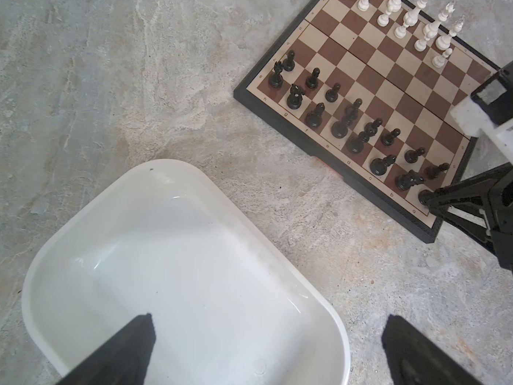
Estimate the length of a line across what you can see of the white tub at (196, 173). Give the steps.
True size ≈ 21.1 cm
Edges: (26, 275), (302, 275)
Size in pixels = 302 - 26 = 276 px
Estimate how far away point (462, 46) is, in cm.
37.4
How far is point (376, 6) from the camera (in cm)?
36.9
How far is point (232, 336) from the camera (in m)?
0.248
